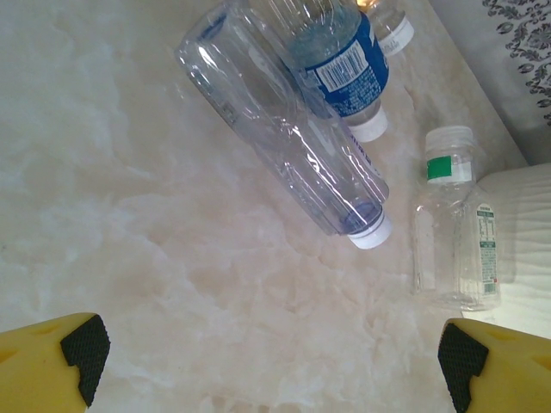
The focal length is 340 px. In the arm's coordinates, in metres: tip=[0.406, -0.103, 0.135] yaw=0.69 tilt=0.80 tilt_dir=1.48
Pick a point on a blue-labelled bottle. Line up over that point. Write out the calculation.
Blue-labelled bottle: at (345, 60)
Where the gripper would land: (149, 283)
Offset right in the image: about 0.093 m
Offset up in the image: about 0.131 m
Image right, in the arm's axes = (cos(yaw), sin(yaw)) = (cos(0.69), sin(0.69)) = (0.771, 0.637)
Image up, in the arm's axes = (-sin(yaw), cos(yaw)) = (-0.637, 0.771)
Move = offset right * image right + offset up * image up = 0.093 * (0.771, 0.637) + 0.131 * (-0.637, 0.771) = (-0.012, 0.160) m
Goal = tip + move = (0.406, -0.103) + (-0.012, 0.160) = (0.394, 0.057) m
Distance to move = sqrt((-0.012)^2 + 0.160^2) = 0.160 m
Already lined up (within 0.02 m)? 0.160 >= 0.02, so no
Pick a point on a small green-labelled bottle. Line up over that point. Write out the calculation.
Small green-labelled bottle: at (452, 224)
Where the gripper would land: (149, 283)
Offset right in the image: about 0.253 m
Offset up in the image: about 0.038 m
Image right, in the arm's axes = (cos(yaw), sin(yaw)) = (cos(0.69), sin(0.69)) = (0.771, 0.637)
Image up, in the arm's axes = (-sin(yaw), cos(yaw)) = (-0.637, 0.771)
Move = offset right * image right + offset up * image up = 0.253 * (0.771, 0.637) + 0.038 * (-0.637, 0.771) = (0.171, 0.190) m
Goal = tip + move = (0.406, -0.103) + (0.171, 0.190) = (0.577, 0.087) m
Distance to move = sqrt(0.171^2 + 0.190^2) = 0.256 m
Already lined up (within 0.02 m)? 0.256 >= 0.02, so no
